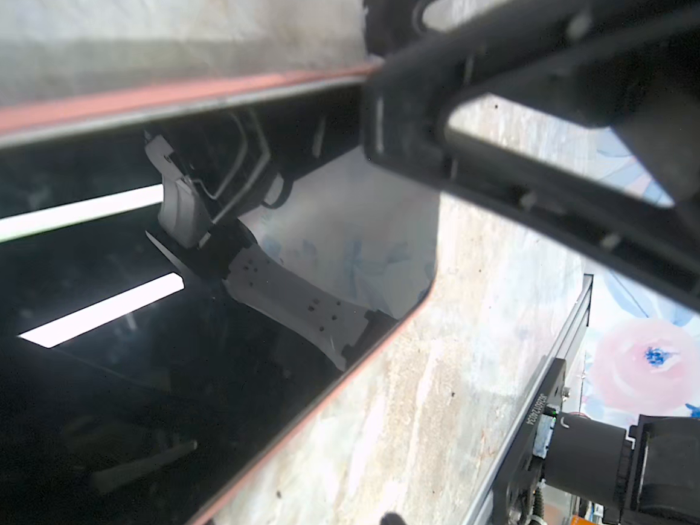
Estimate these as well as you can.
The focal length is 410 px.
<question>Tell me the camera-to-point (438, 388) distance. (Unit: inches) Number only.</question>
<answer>7.9</answer>
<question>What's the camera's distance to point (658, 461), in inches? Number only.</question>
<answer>12.4</answer>
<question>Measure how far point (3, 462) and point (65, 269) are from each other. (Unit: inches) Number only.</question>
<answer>1.2</answer>
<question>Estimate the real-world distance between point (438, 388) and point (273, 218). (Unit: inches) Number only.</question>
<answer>5.4</answer>
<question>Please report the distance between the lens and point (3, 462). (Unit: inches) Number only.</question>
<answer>2.1</answer>
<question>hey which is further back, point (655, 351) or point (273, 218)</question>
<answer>point (655, 351)</answer>
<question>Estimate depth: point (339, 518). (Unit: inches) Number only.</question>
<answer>5.4</answer>
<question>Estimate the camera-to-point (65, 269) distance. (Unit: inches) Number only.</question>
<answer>2.4</answer>
